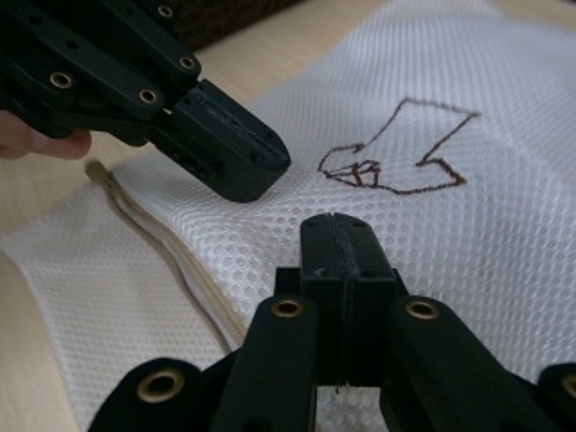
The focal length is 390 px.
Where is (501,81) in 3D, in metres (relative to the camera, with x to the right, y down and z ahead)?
(0.114, -0.072, 0.207)

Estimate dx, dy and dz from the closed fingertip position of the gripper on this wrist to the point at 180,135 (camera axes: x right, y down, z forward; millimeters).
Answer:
(-46, -33, 19)

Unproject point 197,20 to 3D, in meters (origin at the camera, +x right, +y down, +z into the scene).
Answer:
(-0.076, -0.164, 0.327)

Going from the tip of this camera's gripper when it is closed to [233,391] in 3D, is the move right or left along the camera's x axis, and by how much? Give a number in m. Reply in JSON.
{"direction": "left", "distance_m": 0.017}

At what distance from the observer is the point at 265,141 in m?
0.13

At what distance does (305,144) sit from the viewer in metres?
0.22

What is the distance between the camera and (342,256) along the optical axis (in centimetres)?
8.1

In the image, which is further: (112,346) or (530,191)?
(112,346)

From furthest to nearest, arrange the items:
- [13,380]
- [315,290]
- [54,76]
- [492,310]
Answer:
[13,380] > [492,310] > [54,76] > [315,290]

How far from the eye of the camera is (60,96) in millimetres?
117

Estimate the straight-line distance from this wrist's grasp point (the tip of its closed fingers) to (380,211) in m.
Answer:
0.04

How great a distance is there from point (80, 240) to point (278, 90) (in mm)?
166

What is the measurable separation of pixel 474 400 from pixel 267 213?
96 mm

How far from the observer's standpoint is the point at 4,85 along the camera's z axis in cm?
11.8

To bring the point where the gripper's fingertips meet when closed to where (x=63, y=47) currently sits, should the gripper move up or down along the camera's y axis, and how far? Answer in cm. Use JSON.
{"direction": "up", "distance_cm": 5.7}

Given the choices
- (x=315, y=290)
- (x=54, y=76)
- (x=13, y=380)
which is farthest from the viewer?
(x=13, y=380)

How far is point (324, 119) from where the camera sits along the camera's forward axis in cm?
22.8

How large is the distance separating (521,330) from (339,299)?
0.11 meters

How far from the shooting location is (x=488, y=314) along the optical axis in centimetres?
13.8

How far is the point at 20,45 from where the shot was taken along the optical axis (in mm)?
114

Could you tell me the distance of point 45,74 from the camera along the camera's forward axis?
0.12 meters

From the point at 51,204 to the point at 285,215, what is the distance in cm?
19.2

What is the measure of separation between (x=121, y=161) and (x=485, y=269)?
232 millimetres

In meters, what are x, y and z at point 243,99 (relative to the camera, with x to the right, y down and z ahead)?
(-0.033, -0.086, 0.291)

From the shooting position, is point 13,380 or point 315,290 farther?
point 13,380

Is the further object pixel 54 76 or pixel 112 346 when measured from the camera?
pixel 112 346

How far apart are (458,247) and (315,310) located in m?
0.08
